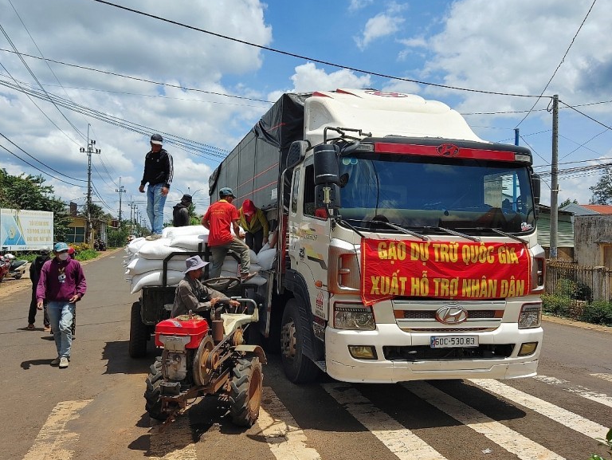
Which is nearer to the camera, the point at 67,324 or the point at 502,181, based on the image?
the point at 502,181

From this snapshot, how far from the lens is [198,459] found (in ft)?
13.9

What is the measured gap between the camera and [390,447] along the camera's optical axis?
4.54m

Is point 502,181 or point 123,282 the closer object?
point 502,181

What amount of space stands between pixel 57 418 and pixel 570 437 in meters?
4.91

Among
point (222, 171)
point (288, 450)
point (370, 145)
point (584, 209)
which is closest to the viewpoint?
point (288, 450)

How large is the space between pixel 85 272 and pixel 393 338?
24.7 metres

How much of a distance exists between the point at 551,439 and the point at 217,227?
179 inches

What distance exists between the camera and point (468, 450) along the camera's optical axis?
176 inches

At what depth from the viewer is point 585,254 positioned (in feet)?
73.9

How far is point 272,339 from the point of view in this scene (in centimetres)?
766

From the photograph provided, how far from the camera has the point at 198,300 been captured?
5.55 m

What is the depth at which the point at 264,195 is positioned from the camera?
800 centimetres

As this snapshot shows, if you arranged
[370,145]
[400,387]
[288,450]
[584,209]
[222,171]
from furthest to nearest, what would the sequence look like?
[584,209] > [222,171] > [400,387] > [370,145] > [288,450]

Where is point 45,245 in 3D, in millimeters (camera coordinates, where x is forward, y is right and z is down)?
(26790, -13281, 811)

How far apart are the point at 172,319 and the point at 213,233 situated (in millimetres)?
2478

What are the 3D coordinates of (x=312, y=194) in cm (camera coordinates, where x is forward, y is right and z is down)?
(590, 8, -39)

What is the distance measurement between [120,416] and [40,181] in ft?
143

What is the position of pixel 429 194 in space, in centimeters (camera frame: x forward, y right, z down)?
(532, 124, -36)

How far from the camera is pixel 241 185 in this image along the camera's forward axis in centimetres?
1023

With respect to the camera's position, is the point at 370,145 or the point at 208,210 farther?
the point at 208,210

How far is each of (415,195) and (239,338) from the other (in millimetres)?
2355

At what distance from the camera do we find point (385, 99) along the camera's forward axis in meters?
6.66
